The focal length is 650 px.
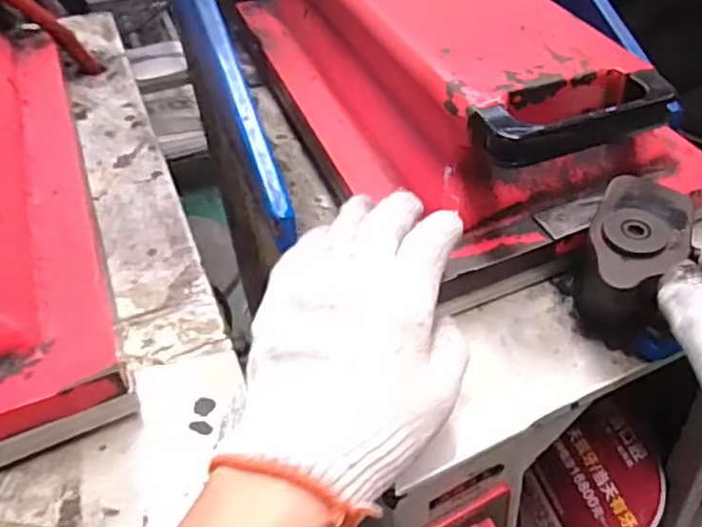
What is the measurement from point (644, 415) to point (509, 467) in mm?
326

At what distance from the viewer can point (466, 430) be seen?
0.395 metres

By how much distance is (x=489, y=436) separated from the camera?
0.393m

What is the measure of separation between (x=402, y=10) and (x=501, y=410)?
0.325m

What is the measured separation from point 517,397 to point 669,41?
52.6 cm

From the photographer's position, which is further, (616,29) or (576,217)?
(616,29)

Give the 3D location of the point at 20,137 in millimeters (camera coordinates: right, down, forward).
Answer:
(-249, -103, 584)

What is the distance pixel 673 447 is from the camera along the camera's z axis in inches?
24.90

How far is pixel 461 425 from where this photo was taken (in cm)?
39.7

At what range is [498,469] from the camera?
16.04 inches

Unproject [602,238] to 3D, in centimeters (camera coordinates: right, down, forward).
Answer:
(16.3, -1.5, 39.8)

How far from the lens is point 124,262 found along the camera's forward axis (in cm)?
53.9

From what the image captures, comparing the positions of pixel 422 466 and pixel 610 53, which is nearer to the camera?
pixel 422 466

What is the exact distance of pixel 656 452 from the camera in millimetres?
645

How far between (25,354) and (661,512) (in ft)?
1.839

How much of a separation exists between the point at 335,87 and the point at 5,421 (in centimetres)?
35.1

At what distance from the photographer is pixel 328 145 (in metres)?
0.555

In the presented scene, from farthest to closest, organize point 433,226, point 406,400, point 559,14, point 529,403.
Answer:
point 559,14 → point 529,403 → point 433,226 → point 406,400

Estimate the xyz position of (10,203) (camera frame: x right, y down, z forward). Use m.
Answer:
(-0.218, -0.044, 0.502)

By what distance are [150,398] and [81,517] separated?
70 mm

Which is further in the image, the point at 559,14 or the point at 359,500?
the point at 559,14

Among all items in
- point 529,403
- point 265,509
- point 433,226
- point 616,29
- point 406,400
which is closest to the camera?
point 265,509

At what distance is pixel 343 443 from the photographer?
28.2 centimetres
